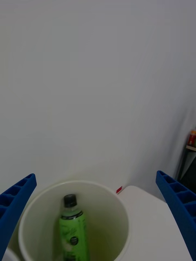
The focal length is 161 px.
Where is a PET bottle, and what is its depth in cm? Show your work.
Position in the image: (72, 233)
Endpoints: (59, 229), (86, 226)
Span in the image = sqrt((86 - 59)^2 + (229 - 226)^2) = 27 px
Real span ≈ 6.3 cm
Distance = focal length * real span / span in the image = 161 * 6.3 / 27 = 37.6 cm
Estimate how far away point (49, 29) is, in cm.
28.5
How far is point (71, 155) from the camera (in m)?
0.41
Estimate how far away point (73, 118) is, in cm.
38.3
